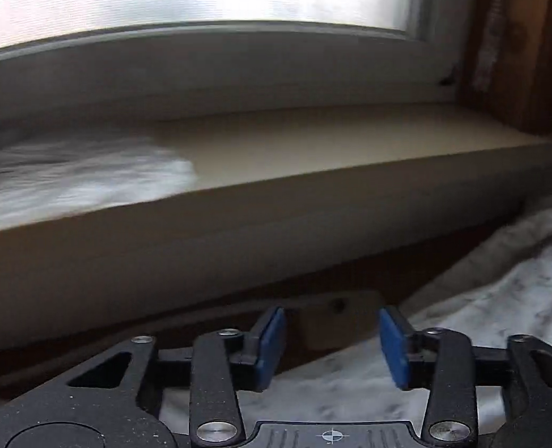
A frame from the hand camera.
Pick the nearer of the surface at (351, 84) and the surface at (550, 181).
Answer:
The surface at (351, 84)
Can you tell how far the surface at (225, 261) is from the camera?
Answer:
0.293 m
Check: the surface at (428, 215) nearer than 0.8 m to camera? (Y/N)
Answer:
Y
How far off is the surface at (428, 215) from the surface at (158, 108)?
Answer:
0.265 m
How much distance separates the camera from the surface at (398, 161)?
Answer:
0.262 m
